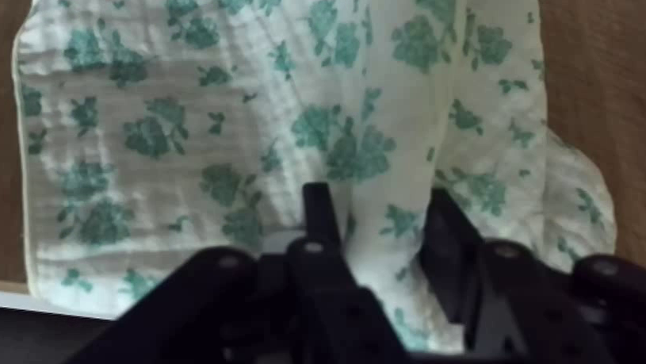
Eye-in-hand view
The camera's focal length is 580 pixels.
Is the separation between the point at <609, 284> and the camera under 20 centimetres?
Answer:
yes
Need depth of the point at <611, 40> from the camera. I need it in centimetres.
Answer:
26 centimetres
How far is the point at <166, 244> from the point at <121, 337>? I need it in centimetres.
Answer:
7 centimetres
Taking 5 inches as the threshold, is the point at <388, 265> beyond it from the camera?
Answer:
yes
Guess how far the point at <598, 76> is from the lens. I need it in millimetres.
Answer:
246 millimetres
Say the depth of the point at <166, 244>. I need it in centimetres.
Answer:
16 centimetres
